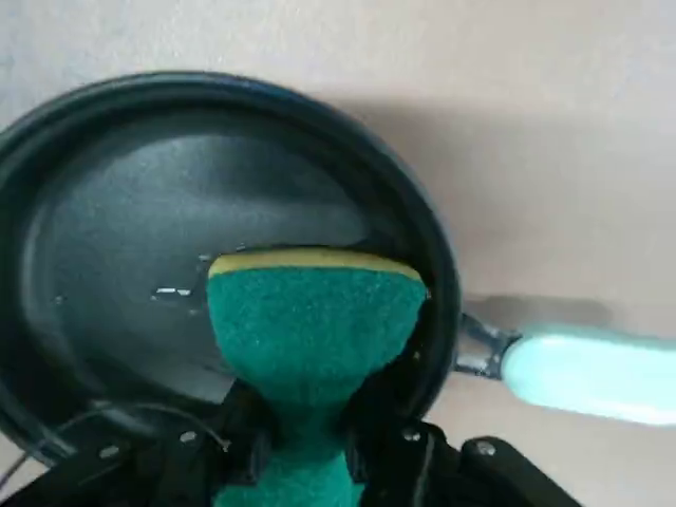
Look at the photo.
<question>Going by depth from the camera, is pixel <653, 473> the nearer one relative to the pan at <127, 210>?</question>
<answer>no</answer>
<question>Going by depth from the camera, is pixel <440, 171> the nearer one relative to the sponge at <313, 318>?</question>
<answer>no</answer>
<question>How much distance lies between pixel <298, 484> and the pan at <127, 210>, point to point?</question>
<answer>10.7 cm</answer>
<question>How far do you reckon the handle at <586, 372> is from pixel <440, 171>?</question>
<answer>8.2 cm</answer>
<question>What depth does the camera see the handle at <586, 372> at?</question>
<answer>13.1 cm</answer>
